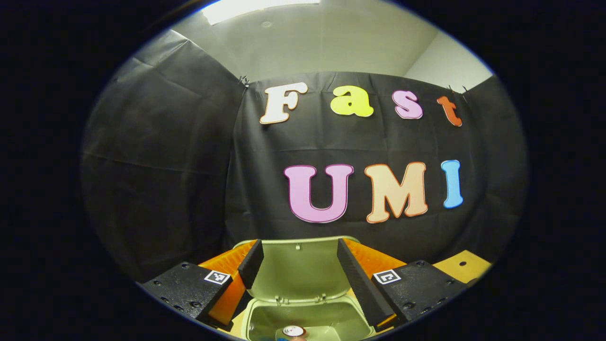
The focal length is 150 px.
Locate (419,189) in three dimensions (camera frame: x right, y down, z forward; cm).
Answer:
(54.2, 9.0, 54.1)

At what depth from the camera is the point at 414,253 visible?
1.628ft

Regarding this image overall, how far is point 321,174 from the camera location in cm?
64.3

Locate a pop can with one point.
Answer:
[293, 331]

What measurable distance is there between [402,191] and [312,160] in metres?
0.44

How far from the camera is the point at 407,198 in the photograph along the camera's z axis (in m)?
0.55

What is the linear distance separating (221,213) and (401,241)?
0.91m

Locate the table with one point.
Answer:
(466, 265)

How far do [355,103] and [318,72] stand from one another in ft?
1.14

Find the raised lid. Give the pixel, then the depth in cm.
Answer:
(298, 272), 17.0 cm

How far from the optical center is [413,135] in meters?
0.58

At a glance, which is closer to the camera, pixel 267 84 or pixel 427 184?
pixel 427 184

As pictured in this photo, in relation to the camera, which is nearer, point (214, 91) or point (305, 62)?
point (214, 91)

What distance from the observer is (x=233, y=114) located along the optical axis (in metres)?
0.74

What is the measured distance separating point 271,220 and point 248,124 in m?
0.58

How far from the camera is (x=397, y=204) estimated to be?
1.831 feet

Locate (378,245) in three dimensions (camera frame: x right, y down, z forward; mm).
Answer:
(346, 382, 552)

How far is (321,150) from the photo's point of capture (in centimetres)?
65.7

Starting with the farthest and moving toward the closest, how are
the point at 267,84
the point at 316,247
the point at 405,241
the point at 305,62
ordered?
the point at 305,62, the point at 267,84, the point at 405,241, the point at 316,247

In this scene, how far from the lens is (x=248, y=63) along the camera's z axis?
1.44m
